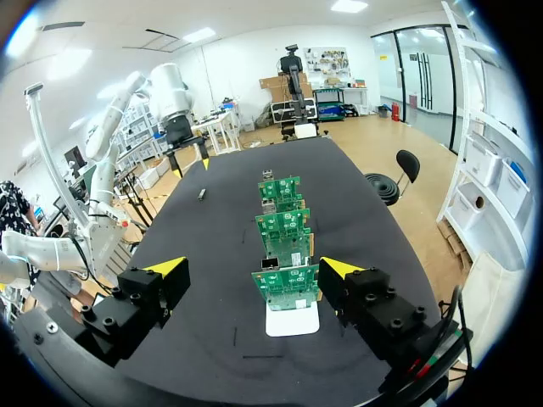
Q: Which is closer: the surface at 196,200, the surface at 229,252?
A: the surface at 229,252
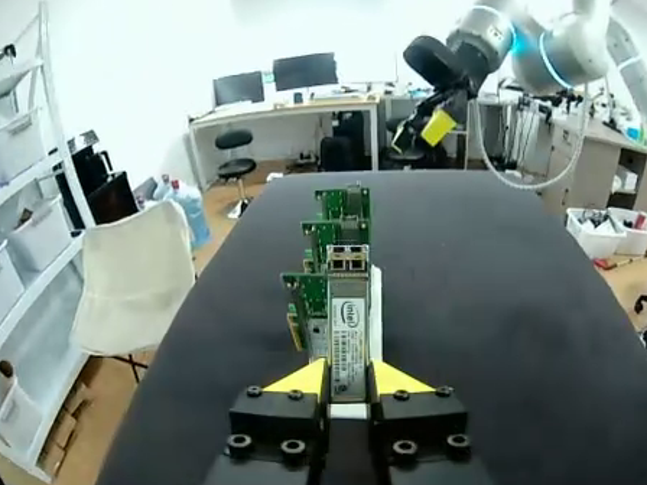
Q: Which is closer: the surface at 223,237, the surface at 174,341?
A: the surface at 174,341
